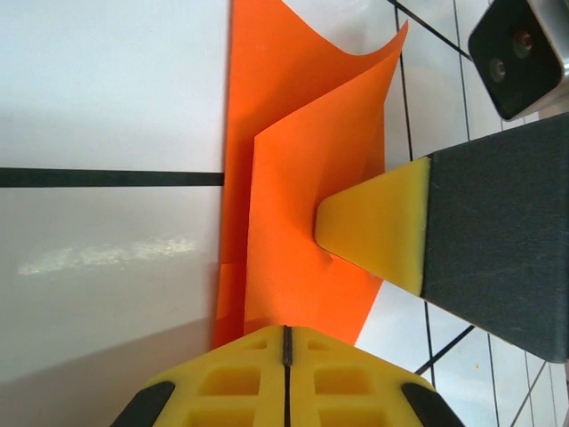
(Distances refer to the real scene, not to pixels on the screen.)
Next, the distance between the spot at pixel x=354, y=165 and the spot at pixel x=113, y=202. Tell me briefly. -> Straight line: 8.9 cm.
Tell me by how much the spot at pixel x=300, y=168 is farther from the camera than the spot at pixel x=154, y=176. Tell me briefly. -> 2.7 cm, approximately.
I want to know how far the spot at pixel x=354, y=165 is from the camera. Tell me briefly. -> Roughly 13.8 cm from the viewpoint.
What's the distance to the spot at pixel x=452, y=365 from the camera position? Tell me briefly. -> Somewhere near 21.2 cm.
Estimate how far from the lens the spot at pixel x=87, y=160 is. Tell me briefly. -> 8.0 cm.
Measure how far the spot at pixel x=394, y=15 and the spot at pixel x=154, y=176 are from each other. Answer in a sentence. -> They're about 17.2 cm apart.
